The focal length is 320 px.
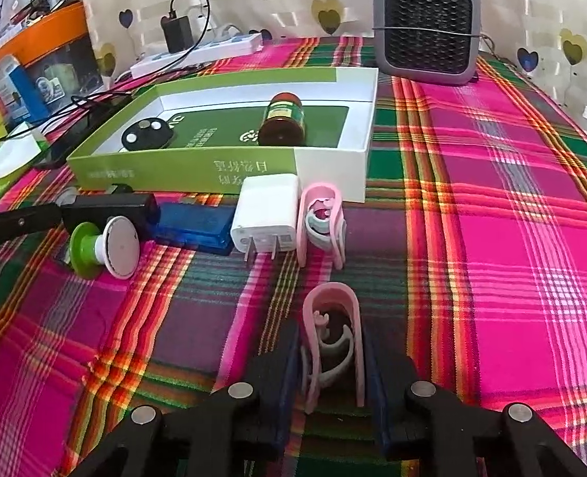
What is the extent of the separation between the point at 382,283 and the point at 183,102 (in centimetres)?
29.2

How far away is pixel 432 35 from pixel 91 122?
1.395 feet

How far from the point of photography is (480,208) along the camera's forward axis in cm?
16.5

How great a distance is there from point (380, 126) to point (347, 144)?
4.1 cm

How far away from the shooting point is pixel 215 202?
0.198 metres

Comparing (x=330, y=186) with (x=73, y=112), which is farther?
(x=73, y=112)

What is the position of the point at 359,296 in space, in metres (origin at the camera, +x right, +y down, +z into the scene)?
(0.029, 0.026, 0.139)

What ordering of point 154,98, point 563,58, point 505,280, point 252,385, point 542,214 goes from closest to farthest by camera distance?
point 252,385, point 505,280, point 542,214, point 154,98, point 563,58

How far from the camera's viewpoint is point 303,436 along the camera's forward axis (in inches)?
3.94

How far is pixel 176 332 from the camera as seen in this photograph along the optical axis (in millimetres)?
138

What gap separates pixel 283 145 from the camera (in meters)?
0.210

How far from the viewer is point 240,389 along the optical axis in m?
0.078

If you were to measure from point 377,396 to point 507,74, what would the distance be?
496 millimetres

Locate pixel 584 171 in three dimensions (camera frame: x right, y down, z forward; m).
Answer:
(0.237, -0.059, 0.180)

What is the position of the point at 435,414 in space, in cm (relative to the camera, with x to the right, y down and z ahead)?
(3.3, 4.2, 6.3)

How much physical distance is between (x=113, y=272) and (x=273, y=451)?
0.416 ft

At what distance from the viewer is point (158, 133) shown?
0.258 m

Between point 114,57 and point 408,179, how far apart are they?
0.653 m

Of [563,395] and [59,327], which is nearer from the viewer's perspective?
[563,395]

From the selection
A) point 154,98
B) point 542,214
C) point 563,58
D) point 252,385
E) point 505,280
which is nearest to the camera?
point 252,385

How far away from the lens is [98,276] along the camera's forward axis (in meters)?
0.169

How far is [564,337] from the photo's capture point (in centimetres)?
10.3

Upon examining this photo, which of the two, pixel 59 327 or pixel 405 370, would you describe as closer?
pixel 405 370
